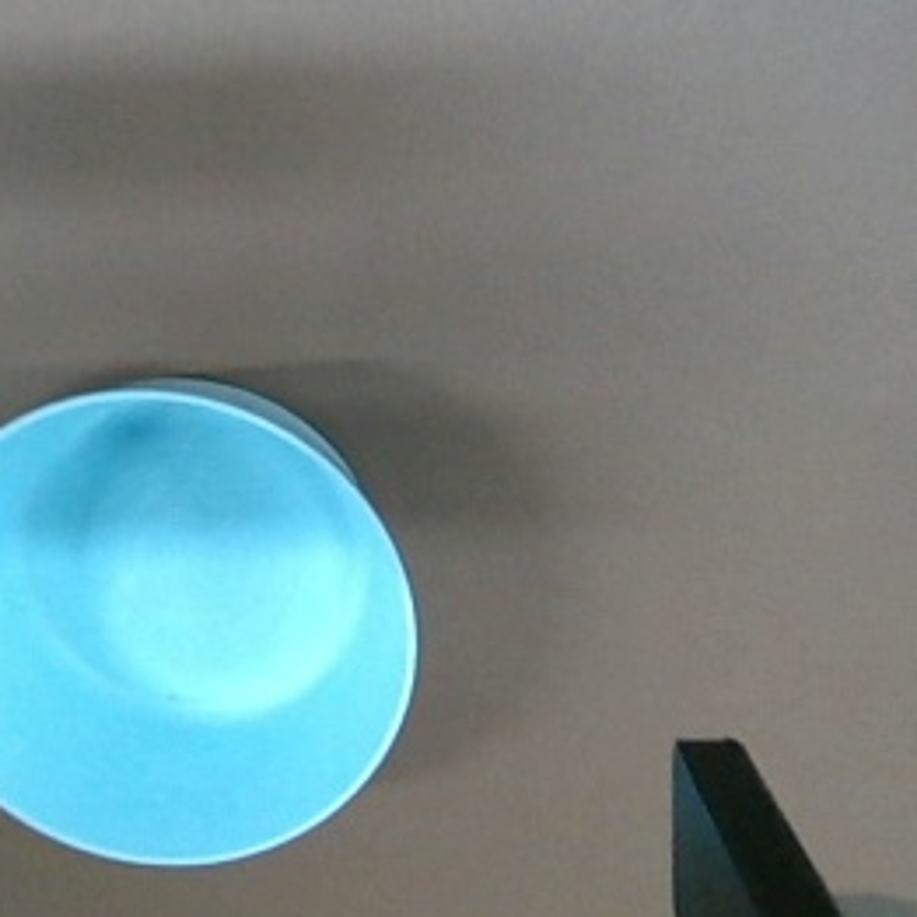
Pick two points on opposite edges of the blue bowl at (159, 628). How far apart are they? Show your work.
Real span ≈ 12.1 cm
Edge pixels: (46, 406), (267, 847)
Apparent span = √((267 - 46)² + (847 - 406)²) = 493 px
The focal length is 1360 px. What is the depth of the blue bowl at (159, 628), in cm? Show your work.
Depth = focal length · real span / apparent span = 1360 · 12.1 / 493 = 33.4 cm
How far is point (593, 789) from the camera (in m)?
0.365
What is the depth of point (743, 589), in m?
0.348
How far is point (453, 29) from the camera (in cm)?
31.8
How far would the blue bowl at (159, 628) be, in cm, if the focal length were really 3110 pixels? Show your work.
Depth = focal length · real span / apparent span = 3110 · 12.1 / 493 = 76.3 cm
